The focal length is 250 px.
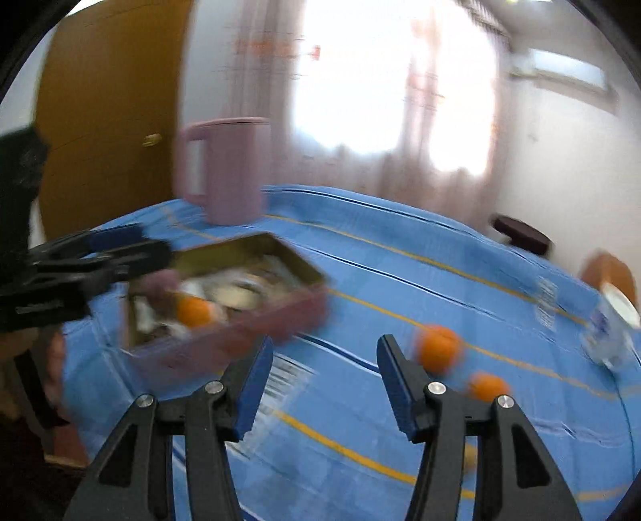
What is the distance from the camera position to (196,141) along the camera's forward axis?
39.1cm

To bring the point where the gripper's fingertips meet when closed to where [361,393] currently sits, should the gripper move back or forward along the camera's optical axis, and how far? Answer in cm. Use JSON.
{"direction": "forward", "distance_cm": 5.0}

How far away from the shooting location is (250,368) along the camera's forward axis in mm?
86

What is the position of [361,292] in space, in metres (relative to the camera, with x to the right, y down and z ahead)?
(0.046, 0.020, 0.298)

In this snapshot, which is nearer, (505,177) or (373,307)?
(373,307)

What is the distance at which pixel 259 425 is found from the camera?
0.147 metres

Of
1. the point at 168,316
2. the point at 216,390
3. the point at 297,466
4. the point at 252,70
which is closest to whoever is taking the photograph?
the point at 216,390

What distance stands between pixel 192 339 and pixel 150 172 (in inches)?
42.42

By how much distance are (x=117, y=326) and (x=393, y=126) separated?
149.1 centimetres

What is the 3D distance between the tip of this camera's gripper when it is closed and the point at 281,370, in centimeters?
8.4

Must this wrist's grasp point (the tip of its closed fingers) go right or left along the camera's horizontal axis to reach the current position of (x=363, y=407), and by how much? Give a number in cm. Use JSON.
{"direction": "right", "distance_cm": 3.0}

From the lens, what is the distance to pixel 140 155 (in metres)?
0.756

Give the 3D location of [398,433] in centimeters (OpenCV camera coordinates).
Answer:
(5.6, 11.6, 14.8)

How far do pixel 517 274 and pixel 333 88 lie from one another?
3.684 feet

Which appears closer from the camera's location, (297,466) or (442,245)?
(297,466)

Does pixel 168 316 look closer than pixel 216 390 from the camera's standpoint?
No

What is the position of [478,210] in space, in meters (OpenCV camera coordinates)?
(1.462, -0.612, 1.917)

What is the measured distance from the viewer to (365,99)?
1.034 metres

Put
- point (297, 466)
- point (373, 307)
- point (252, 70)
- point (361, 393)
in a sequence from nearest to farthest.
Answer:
point (297, 466) → point (361, 393) → point (373, 307) → point (252, 70)

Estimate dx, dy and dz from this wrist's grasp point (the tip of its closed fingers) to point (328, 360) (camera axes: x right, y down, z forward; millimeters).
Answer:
(3, 37, 77)

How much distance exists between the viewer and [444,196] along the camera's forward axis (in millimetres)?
1652

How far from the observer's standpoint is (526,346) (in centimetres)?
21.7

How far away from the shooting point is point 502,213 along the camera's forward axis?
6.304 ft

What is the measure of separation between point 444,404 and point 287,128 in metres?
1.145

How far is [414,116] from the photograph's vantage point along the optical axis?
44.65 inches

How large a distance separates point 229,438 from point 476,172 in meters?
2.301

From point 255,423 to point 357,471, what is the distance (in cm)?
7.9
